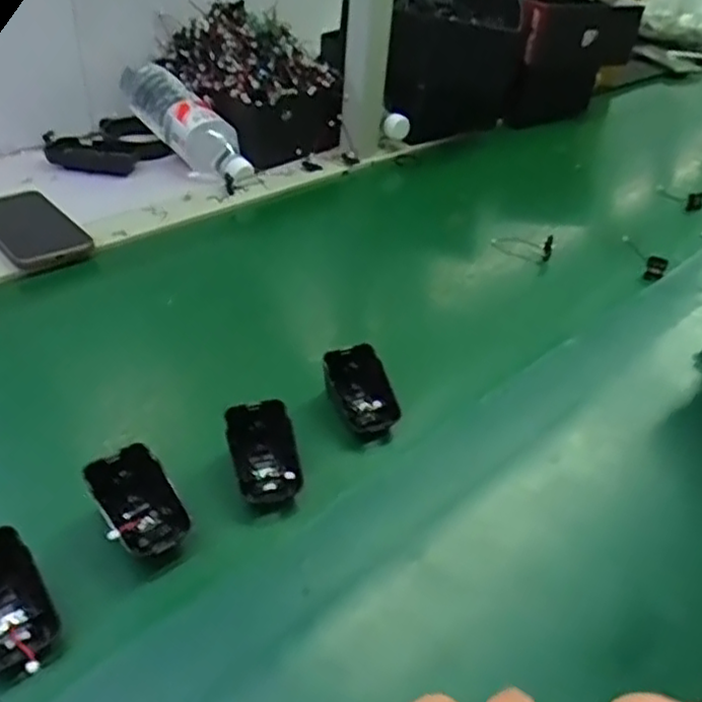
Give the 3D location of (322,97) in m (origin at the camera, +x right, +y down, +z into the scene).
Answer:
(-0.036, -0.316, 0.869)

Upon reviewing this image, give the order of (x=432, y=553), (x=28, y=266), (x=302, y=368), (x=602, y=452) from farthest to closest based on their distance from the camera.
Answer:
(x=302, y=368)
(x=28, y=266)
(x=602, y=452)
(x=432, y=553)

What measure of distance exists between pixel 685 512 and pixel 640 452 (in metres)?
0.056

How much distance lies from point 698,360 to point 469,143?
47.0cm

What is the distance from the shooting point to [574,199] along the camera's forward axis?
1.028 metres

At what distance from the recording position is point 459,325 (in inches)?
32.21

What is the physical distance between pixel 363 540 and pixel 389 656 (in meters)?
0.078

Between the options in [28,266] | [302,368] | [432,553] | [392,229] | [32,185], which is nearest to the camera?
[432,553]

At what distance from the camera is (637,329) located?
66.1cm

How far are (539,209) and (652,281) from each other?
0.339 m

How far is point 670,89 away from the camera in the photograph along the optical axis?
147.7 centimetres

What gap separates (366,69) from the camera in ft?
2.836

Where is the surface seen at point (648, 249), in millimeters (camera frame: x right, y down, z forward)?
(425, -145, 994)

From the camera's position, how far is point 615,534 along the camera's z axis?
0.485 metres

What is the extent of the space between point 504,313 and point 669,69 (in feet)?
3.162

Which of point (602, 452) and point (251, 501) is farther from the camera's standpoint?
point (602, 452)

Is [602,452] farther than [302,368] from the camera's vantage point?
No

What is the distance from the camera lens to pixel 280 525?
45.2 cm

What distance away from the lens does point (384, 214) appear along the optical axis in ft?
3.168

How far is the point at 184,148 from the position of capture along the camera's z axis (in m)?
0.841

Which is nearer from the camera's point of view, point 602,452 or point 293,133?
point 602,452

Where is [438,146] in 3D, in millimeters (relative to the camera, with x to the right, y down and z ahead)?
(121, -281, 957)

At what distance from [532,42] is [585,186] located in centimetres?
22.3
